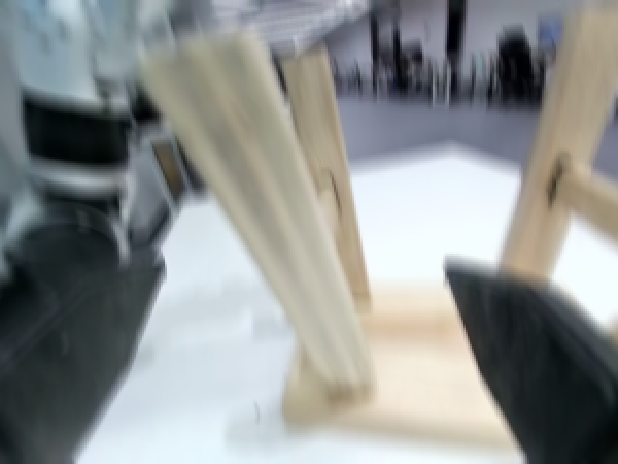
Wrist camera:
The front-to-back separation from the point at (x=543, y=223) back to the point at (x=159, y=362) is 10.5 cm.
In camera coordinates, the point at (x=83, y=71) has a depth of 19.7 cm.
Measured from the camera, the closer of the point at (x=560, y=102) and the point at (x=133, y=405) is the point at (x=560, y=102).
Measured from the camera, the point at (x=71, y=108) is 20.2 cm away.
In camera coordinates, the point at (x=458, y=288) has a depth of 9.1 cm.
